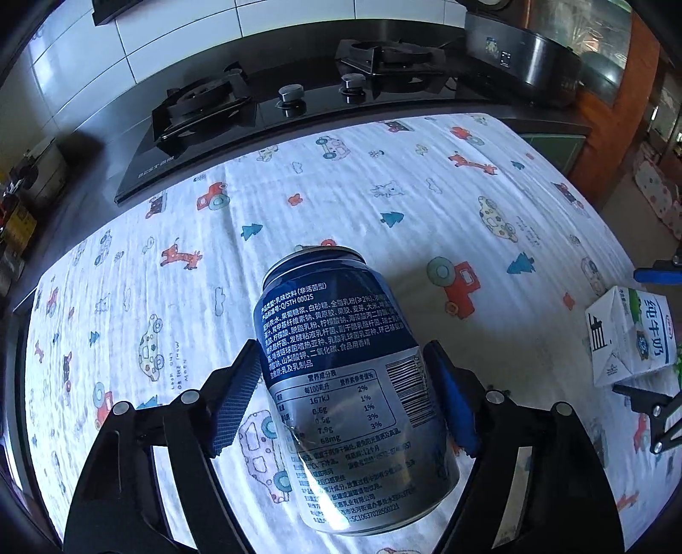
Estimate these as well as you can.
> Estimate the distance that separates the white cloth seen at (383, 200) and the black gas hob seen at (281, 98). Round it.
29 cm
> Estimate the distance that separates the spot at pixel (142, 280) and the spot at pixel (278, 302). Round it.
17 cm
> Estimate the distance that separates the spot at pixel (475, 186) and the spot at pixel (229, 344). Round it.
23 cm
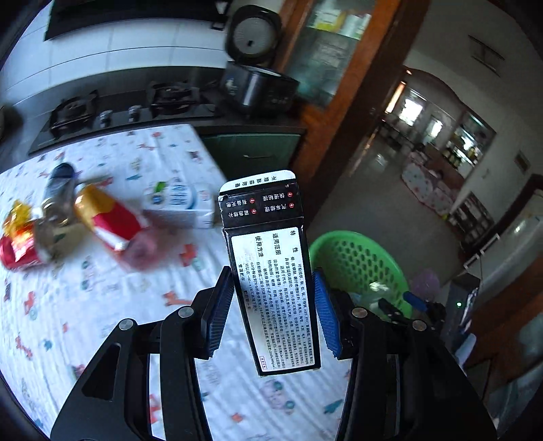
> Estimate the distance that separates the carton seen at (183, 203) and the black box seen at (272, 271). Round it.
22 cm
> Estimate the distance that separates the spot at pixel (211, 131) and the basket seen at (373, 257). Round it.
61 cm
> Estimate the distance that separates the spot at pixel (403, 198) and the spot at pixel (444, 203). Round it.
105 cm
